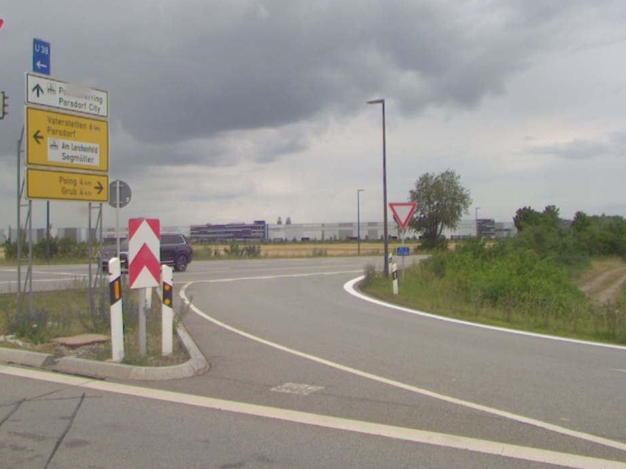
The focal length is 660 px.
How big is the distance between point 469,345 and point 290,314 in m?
4.66

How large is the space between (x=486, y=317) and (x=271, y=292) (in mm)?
7244

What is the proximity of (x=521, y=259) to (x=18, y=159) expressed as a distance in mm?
17544

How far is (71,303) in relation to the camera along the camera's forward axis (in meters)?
15.3

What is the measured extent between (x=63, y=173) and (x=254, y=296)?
7539 millimetres

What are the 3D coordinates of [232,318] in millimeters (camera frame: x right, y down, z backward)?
(-1533, 1522, -12345)

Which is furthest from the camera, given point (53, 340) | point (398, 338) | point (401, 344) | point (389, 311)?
point (389, 311)

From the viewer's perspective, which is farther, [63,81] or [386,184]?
[386,184]

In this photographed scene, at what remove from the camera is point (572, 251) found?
68689 mm

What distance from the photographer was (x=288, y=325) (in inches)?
465

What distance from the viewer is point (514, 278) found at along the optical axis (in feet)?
63.9

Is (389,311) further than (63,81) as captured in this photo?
Yes

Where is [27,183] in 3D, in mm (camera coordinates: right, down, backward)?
(-5308, -909, -11804)

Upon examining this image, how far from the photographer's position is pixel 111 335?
25.9 feet

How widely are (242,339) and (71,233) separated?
39.1 m

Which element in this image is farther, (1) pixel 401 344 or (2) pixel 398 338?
(2) pixel 398 338

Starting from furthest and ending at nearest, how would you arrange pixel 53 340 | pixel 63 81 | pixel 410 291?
pixel 410 291 → pixel 63 81 → pixel 53 340

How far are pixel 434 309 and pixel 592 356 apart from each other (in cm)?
742

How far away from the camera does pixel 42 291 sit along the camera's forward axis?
16.5 metres

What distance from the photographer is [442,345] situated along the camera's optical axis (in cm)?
1004

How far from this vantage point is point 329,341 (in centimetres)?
973

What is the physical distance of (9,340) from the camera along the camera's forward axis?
790cm

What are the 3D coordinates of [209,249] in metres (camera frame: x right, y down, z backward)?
(-9.12, 1.33, -57.79)
